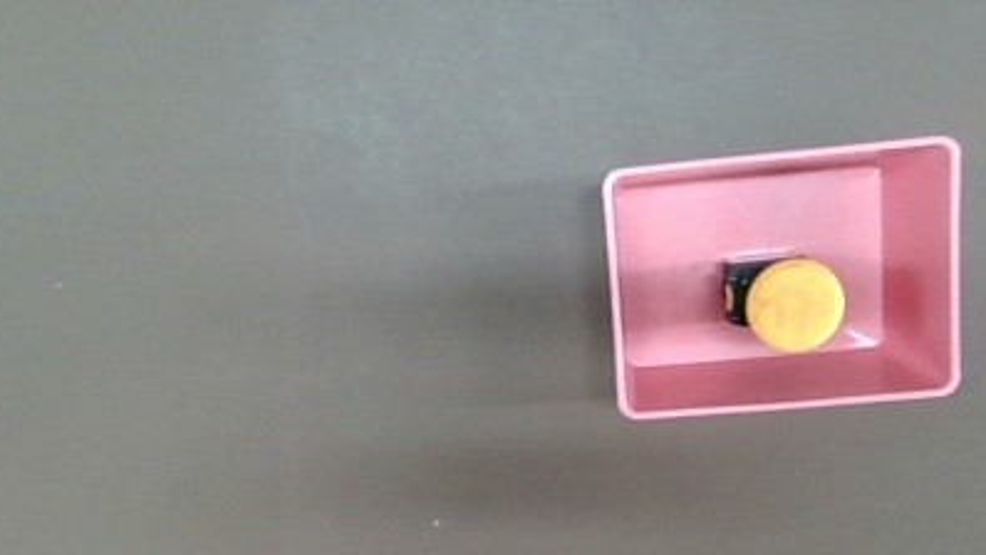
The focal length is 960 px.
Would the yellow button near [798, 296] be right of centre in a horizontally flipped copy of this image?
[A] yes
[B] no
B
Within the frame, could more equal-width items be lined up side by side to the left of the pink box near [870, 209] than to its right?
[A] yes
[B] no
A
